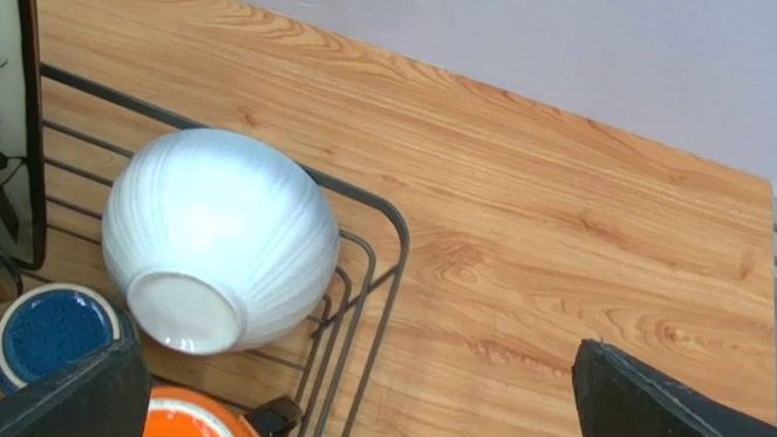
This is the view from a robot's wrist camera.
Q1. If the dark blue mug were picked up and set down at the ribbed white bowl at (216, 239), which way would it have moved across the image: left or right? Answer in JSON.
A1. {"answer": "right"}

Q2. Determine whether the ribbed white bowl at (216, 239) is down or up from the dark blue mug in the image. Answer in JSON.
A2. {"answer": "up"}

